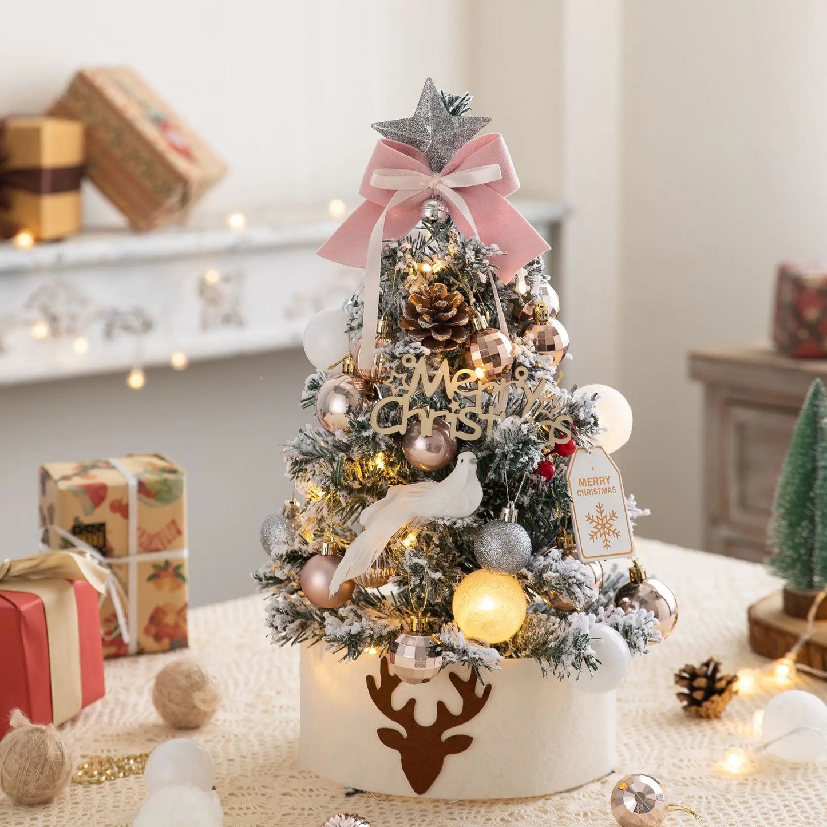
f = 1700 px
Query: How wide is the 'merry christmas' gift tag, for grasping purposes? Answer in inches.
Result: 1.3 inches, roughly.
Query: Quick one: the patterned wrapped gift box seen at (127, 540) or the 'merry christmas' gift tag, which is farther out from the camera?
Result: That's the patterned wrapped gift box.
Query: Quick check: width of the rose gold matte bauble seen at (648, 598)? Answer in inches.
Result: 1.5 inches or so.
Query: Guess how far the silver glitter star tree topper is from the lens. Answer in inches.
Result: The silver glitter star tree topper sits about 40.9 inches away.
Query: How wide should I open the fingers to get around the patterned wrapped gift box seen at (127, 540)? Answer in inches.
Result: My estimate is 3.9 inches.
